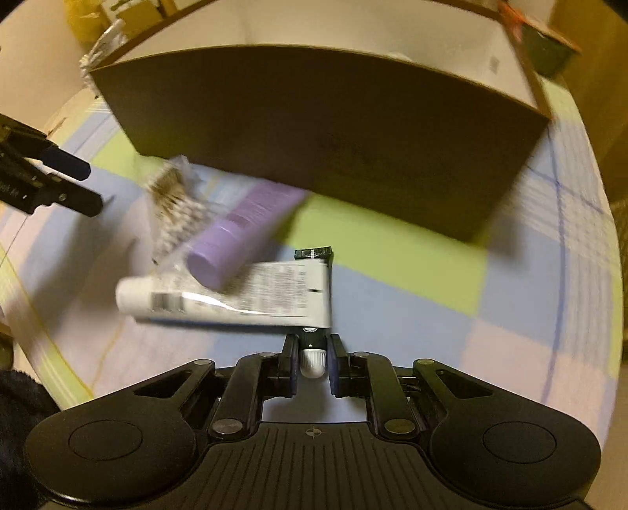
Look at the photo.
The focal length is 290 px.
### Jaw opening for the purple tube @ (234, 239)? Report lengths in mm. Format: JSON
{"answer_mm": 32}

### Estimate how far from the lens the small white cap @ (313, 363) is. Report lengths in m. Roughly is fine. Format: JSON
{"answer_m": 0.14}

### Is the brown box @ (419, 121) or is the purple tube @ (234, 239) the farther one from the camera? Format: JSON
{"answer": "purple tube"}

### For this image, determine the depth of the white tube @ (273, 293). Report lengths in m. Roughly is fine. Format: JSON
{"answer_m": 0.18}

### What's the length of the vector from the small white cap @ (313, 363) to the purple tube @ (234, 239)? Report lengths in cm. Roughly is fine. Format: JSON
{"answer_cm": 9}

